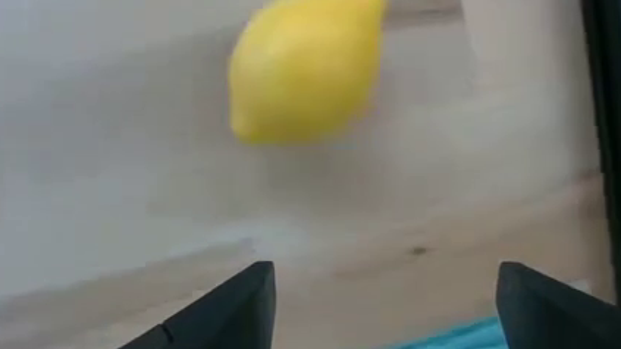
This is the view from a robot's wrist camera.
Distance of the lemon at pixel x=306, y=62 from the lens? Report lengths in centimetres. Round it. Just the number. 14
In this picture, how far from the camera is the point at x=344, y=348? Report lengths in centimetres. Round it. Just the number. 19
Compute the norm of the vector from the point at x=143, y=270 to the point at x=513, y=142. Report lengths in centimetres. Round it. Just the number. 15
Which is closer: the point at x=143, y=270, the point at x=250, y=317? point at x=250, y=317
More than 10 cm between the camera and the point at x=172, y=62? yes
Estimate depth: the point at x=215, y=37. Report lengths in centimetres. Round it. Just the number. 18
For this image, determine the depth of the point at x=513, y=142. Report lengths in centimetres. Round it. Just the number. 19
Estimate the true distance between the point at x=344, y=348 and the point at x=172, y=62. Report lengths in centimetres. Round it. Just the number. 13
